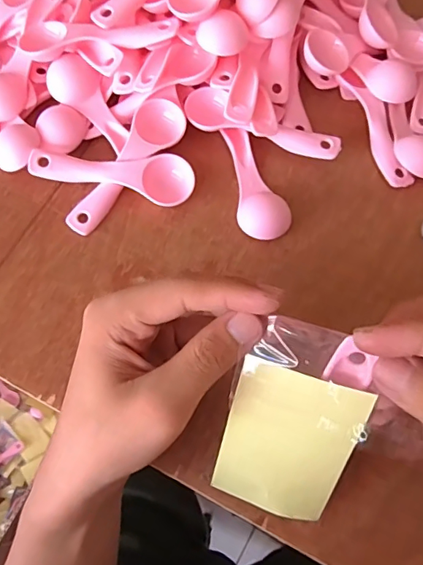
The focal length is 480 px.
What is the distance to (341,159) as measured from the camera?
14.67 inches

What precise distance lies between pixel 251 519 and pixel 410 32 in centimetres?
37.8

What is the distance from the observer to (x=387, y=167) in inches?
14.32

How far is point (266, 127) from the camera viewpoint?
34.5 centimetres

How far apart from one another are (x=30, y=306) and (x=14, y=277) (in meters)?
0.024

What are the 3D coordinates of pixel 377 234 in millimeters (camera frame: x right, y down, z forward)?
(117, -34, 349)

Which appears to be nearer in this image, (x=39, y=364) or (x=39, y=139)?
(x=39, y=364)

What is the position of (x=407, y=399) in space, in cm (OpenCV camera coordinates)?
(8.0, 4.8, 20.5)

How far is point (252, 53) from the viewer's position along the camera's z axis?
1.163 ft

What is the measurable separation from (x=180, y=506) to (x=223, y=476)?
0.320m

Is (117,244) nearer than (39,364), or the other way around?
(39,364)

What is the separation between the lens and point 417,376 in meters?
0.207

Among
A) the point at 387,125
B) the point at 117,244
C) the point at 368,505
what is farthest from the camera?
the point at 387,125

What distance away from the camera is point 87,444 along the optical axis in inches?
8.31

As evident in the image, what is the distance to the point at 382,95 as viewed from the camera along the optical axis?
1.244ft

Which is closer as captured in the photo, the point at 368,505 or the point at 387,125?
the point at 368,505

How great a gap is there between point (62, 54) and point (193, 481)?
1.000ft

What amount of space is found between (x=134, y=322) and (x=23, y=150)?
0.199m

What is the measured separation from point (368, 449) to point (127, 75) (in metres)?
0.295

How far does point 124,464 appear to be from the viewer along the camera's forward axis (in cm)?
21.7

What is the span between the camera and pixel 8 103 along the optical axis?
1.168 ft

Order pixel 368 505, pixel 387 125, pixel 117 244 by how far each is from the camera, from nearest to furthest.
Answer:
pixel 368 505, pixel 117 244, pixel 387 125

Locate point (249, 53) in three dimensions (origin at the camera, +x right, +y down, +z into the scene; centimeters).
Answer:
(2.7, -16.7, 35.4)
